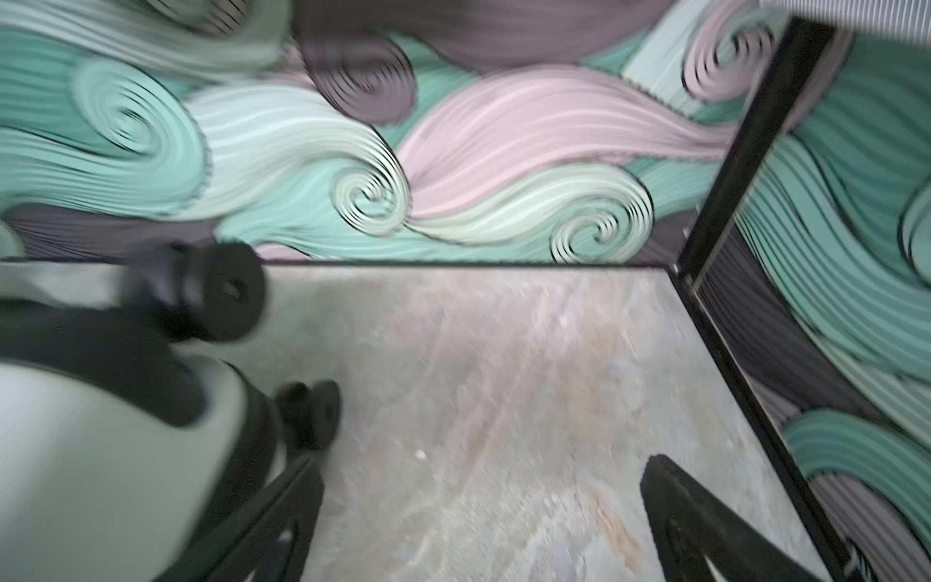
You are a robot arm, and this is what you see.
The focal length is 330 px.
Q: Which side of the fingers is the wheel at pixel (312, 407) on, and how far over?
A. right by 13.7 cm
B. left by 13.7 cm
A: B
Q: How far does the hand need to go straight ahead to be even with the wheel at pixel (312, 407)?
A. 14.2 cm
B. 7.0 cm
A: A
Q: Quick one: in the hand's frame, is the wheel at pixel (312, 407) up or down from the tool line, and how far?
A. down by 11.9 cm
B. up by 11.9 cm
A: A
